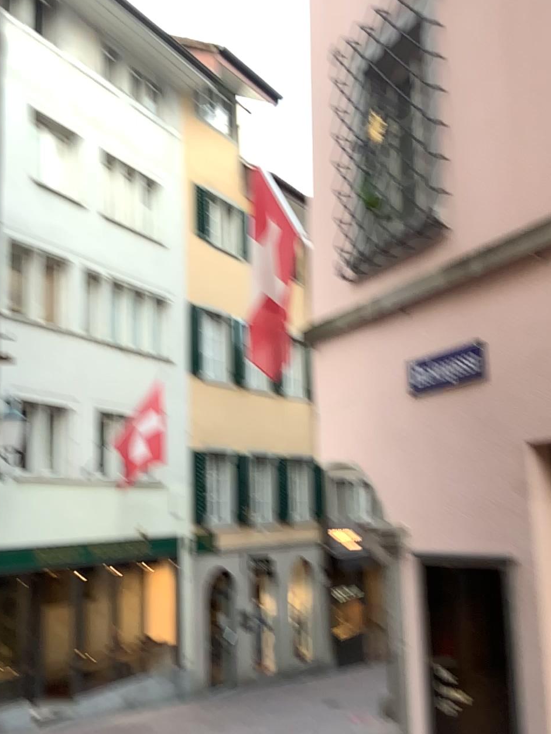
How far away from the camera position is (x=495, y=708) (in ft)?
16.2

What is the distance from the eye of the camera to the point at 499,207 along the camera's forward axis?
16.2ft

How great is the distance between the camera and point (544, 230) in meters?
4.55

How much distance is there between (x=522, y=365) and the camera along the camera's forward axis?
15.6 ft
